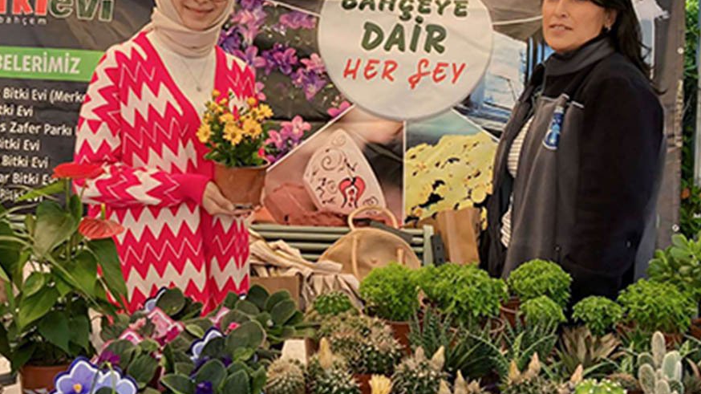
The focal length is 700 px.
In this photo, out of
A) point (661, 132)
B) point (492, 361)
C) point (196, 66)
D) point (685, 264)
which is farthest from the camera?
point (661, 132)

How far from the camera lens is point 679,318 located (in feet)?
5.17

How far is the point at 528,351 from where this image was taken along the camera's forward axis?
142 centimetres

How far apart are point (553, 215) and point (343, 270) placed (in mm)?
952

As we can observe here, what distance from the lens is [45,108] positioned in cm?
326

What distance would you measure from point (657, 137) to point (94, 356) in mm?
2516

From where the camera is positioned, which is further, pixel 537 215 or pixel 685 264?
pixel 537 215

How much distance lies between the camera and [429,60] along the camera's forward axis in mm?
3283

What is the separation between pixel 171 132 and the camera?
2.04 meters

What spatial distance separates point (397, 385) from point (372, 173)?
2060 mm

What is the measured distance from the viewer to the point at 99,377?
3.78 feet

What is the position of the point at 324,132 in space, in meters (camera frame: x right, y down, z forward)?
(-0.12, -0.30, 3.31)

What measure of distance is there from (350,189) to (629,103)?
129 centimetres

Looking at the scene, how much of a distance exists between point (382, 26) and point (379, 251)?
1054mm

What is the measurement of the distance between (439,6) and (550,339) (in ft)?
7.17

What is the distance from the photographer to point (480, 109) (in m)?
3.30

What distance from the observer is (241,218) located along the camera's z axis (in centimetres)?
221

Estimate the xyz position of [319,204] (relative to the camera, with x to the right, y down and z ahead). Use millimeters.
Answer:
(-144, 34, 3313)

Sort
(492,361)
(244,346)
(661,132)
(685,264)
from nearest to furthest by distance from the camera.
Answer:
(244,346) < (492,361) < (685,264) < (661,132)

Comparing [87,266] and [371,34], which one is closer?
[87,266]

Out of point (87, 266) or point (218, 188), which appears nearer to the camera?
point (87, 266)

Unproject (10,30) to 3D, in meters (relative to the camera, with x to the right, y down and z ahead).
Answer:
(-1.54, -0.75, 3.25)

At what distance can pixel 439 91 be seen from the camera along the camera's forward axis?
3.29 m
